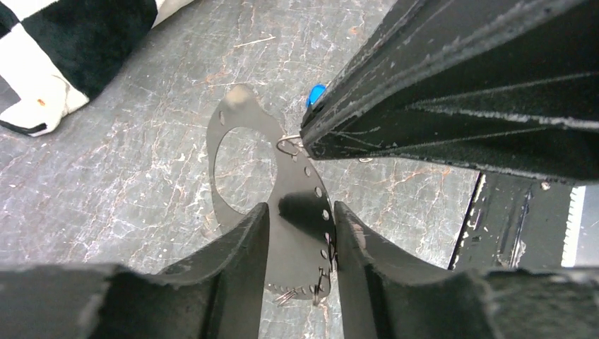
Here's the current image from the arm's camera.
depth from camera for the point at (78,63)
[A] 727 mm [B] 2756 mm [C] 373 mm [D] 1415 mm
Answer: C
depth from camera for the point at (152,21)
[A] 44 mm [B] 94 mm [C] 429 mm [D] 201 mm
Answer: C
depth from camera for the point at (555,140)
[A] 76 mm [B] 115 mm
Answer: A
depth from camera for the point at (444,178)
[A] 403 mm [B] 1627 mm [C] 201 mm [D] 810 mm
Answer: A
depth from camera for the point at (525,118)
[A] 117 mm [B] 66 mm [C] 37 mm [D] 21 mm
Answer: B
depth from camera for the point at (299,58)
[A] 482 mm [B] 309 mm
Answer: A
